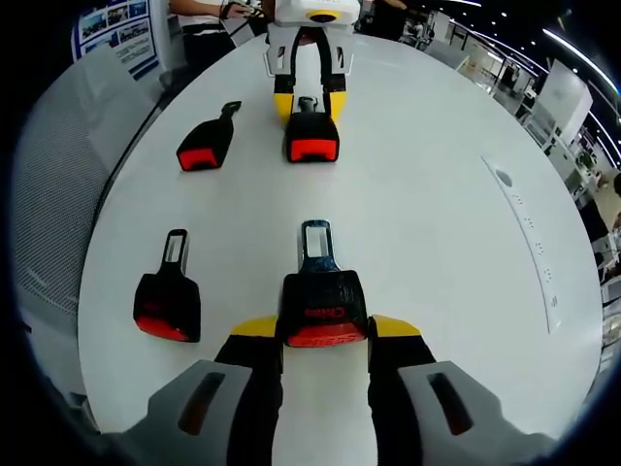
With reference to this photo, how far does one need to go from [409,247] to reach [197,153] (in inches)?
8.62

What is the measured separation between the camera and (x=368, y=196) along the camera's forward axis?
0.185 meters

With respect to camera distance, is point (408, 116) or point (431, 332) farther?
point (408, 116)

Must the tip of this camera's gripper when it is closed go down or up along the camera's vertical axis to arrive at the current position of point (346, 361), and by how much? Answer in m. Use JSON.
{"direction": "down", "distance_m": 0.025}

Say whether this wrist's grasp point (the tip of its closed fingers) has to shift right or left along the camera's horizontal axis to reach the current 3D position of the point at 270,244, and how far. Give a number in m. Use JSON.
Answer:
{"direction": "left", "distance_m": 0.041}

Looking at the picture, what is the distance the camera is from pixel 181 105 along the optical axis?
0.287 meters

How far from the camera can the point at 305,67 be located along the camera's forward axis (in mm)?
374

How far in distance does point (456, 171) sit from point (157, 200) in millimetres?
366

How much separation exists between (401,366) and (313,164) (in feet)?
0.617

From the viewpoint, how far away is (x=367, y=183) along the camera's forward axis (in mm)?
194

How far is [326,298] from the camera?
115 mm

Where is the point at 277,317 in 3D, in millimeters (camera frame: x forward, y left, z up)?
(102, 22, -47)

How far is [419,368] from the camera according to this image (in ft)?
0.181

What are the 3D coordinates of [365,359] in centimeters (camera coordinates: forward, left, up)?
(11.6, -3.2, -8.7)

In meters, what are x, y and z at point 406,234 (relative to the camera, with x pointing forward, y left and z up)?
(0.168, -0.077, -0.003)

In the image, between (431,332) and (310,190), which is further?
(310,190)

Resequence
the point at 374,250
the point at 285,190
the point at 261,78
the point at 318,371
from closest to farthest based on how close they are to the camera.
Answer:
1. the point at 318,371
2. the point at 374,250
3. the point at 285,190
4. the point at 261,78

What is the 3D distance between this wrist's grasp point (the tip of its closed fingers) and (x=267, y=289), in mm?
46

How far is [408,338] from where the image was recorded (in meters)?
0.078

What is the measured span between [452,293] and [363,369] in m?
0.098

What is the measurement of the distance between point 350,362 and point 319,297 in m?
0.053

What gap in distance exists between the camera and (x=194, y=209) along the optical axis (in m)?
0.166

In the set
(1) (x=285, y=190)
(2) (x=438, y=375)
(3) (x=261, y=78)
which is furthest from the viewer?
(3) (x=261, y=78)

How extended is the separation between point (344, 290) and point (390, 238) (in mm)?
71

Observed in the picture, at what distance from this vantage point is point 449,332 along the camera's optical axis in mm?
125

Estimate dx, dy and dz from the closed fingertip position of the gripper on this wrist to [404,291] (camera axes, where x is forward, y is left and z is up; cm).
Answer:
(1.7, -6.2, 1.5)

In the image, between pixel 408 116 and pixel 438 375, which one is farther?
pixel 408 116
